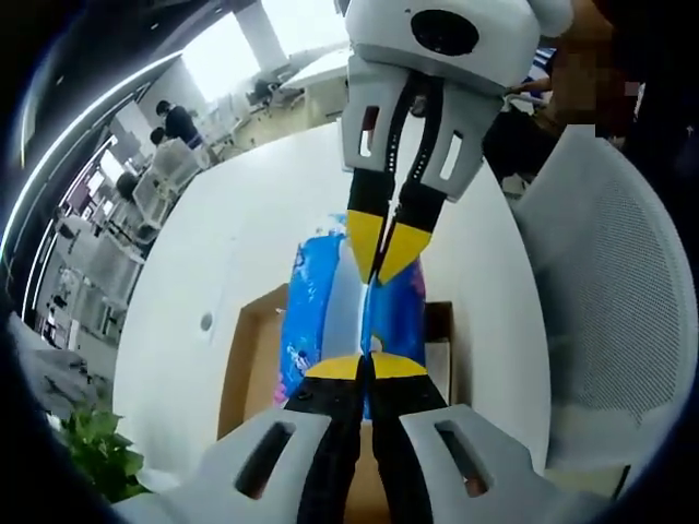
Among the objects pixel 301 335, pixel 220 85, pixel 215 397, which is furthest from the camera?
pixel 220 85

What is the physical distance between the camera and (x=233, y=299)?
405mm

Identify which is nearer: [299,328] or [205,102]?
[299,328]

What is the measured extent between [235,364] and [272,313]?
10.5 cm

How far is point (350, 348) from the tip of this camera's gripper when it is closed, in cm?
0.6

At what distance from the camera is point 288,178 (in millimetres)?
579

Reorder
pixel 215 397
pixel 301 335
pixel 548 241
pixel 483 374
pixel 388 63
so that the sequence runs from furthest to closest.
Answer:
pixel 215 397
pixel 548 241
pixel 483 374
pixel 301 335
pixel 388 63

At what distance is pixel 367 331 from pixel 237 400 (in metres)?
0.293

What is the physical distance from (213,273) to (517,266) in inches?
23.89

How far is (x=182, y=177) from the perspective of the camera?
1.936 metres

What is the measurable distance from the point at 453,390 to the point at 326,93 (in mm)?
2703

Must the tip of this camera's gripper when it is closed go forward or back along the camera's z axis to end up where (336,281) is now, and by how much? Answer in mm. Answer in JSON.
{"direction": "forward", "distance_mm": 25}

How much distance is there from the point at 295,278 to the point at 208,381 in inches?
14.30

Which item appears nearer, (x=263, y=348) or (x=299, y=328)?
(x=299, y=328)

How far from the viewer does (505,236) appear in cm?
32.5

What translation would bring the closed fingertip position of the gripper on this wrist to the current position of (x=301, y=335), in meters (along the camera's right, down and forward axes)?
(-0.032, 0.000, 0.006)

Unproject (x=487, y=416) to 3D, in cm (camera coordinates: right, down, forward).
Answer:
(15.9, 20.3, 20.0)

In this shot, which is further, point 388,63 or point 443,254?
point 443,254

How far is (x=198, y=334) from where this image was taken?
37.9 centimetres

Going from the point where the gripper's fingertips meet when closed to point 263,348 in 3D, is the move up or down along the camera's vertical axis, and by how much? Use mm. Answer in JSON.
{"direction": "down", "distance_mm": 98}

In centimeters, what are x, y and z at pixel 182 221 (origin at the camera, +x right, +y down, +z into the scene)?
(-66.4, -12.0, 67.9)

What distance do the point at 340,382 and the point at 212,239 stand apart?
609mm

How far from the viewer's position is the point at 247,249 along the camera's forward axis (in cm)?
46.9

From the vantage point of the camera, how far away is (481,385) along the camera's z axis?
8.88 inches

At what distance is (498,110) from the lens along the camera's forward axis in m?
0.083

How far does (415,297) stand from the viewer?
15.7 centimetres

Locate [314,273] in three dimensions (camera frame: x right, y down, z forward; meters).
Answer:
(-0.031, 0.014, 0.156)
